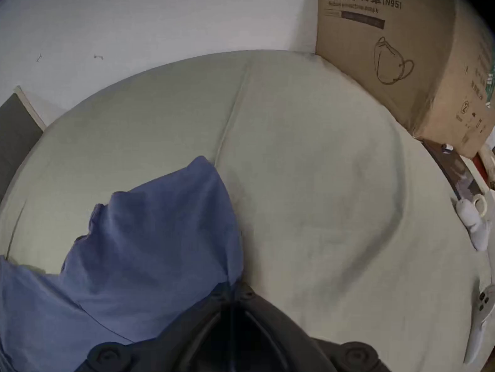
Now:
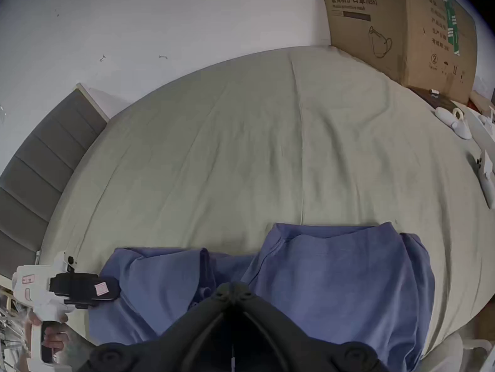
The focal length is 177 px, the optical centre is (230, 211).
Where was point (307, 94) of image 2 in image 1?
[241, 160]
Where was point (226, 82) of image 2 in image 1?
[138, 107]
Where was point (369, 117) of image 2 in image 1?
[359, 255]
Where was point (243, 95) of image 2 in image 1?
[136, 145]
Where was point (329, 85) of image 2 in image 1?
[297, 133]
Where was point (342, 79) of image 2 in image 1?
[326, 117]
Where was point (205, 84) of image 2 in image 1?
[120, 105]
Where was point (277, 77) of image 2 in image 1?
[207, 103]
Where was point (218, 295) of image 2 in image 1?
on the gripper
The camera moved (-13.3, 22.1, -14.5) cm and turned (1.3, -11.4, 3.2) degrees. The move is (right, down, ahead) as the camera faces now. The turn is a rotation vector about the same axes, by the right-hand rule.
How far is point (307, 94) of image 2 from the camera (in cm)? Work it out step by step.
Match in image 1: (241, 160)
Lens distortion: too large to triangulate
Estimated depth ≈ 33.3 cm
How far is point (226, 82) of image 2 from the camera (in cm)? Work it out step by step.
Match in image 1: (138, 107)
Lens distortion: too large to triangulate
Estimated depth ≈ 49.8 cm
